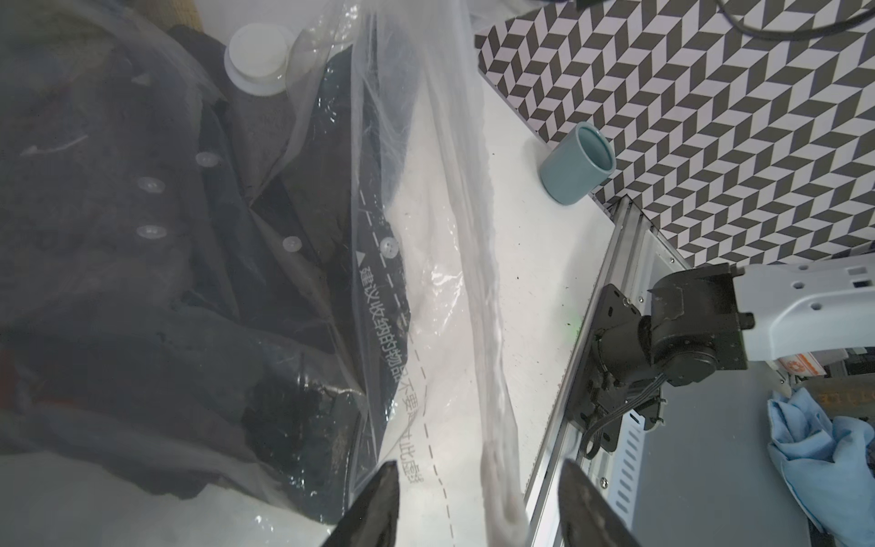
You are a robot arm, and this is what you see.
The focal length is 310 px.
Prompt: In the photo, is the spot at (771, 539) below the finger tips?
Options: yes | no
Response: yes

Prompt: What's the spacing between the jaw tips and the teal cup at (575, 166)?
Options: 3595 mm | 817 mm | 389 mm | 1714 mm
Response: 389 mm

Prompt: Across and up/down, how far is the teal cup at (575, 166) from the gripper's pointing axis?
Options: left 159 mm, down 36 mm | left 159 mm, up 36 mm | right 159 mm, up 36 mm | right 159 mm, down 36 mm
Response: right 159 mm, up 36 mm

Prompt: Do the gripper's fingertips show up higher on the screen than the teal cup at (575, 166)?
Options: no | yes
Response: no

